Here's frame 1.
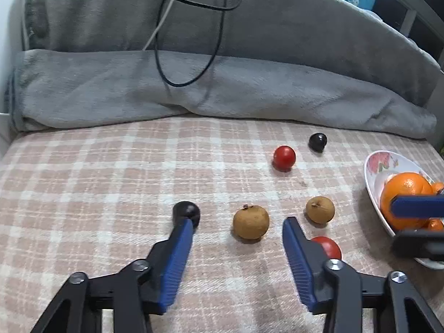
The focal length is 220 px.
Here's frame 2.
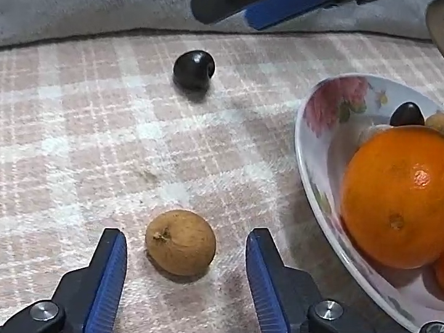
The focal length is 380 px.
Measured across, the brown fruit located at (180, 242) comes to 2.7 cm.
